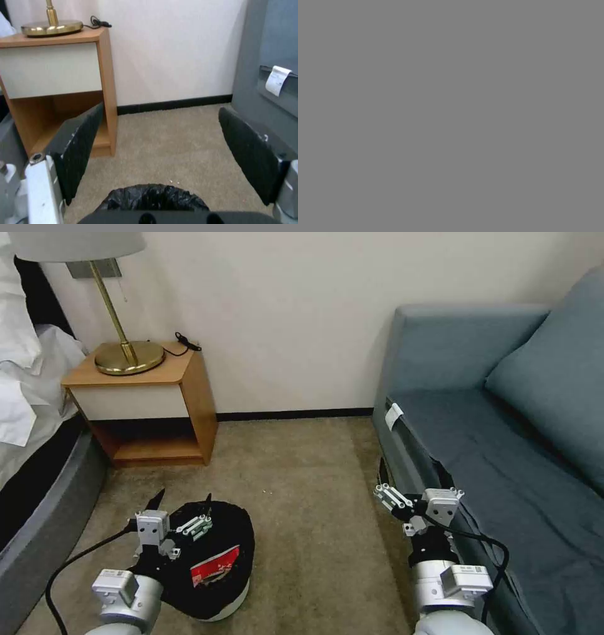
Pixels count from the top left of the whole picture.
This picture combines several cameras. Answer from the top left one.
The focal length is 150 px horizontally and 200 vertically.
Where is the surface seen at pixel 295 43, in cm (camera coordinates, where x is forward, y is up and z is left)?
(80.0, 26.6, -79.2)

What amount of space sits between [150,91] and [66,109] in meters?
0.54

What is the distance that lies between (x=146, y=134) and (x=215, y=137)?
38.9cm

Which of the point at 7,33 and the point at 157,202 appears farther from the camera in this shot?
the point at 7,33

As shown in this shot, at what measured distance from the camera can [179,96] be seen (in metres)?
1.04

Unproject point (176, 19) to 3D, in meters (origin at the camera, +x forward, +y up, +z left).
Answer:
(0.885, 0.400, -0.169)

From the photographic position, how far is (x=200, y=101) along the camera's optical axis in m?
1.07

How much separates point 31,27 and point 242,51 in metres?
1.10

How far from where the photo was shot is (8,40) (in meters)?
0.56

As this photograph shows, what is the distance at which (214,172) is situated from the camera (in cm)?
67.5

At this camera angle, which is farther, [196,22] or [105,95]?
[196,22]

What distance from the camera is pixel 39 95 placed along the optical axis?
0.61 metres

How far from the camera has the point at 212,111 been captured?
40.85 inches

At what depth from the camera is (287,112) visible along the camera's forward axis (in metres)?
0.65

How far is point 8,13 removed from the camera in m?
0.78

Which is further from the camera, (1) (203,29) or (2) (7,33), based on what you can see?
(1) (203,29)

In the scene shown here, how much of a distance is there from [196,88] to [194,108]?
106mm

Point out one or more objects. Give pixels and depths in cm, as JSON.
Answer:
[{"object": "black bag", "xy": [152, 197], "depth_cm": 29.3}]
